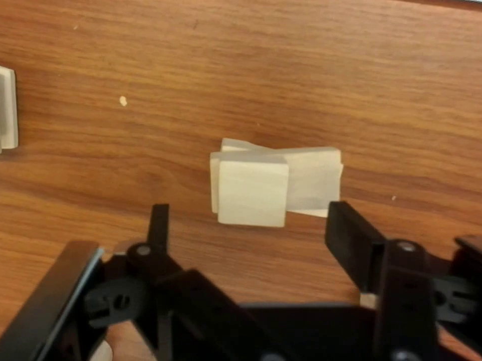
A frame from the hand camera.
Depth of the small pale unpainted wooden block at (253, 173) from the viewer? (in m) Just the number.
0.181
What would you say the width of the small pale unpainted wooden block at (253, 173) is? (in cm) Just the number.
3.3
